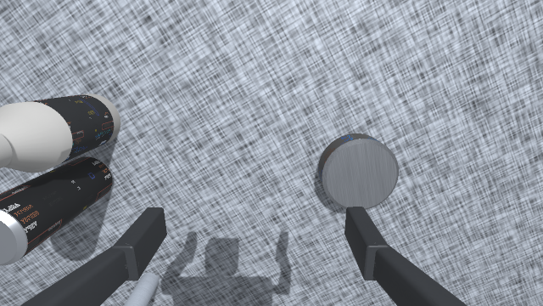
Work out how much the end effector should move sideways and vertically to point at the surface at (508, 92). (Unit: m) Round it.
Answer:
right 0.28, then up 0.05
Along the direction of approach, how far does the can seen at (48, 205) lie ahead of the tips in m? Round it.
Answer:
0.09
Which of the two, the cylinder seen at (143, 291) or the bottle, is closer to the fingers of the gripper?
Answer:
bottle
What lateral offset separates the can seen at (358, 171) from the gripper's fingertips in m? Round it.
Answer:
right 0.10
to point at the surface at (269, 59) how must the gripper move in left right and up down
(Unit: m) Round it.
Answer:
right 0.01, then up 0.09
Measure the sideways offset of the can seen at (48, 205) from the jaws. (Unit: m) Round it.
Answer:
left 0.19
Should the gripper go up or down in the onboard camera view so it's aimed squarely at the surface at (536, 2)?
Answer:
up
